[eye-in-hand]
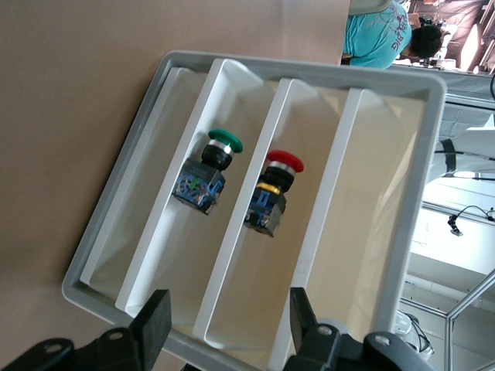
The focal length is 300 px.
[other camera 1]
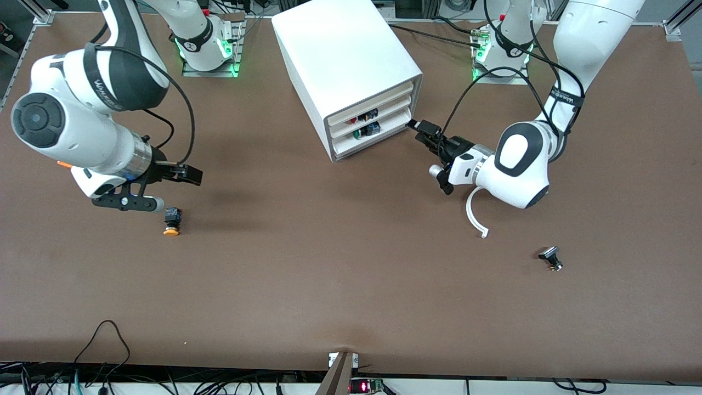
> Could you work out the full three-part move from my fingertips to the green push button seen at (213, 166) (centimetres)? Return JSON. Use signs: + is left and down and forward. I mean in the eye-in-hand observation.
{"left_cm": 2.5, "down_cm": -7.3, "forward_cm": 12.6}
